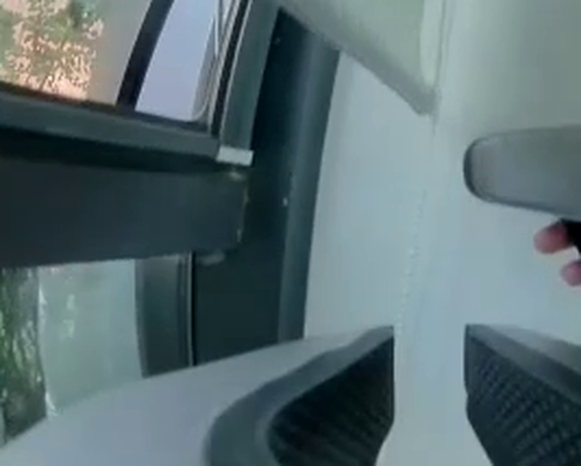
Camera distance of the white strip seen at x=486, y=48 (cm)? 18.4
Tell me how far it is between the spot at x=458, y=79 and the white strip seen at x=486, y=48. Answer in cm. 3.2
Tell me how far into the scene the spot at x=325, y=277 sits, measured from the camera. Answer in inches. 12.0
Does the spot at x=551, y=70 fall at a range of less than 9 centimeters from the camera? Nope
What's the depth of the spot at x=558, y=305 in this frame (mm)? 173
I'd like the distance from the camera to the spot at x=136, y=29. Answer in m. 0.372
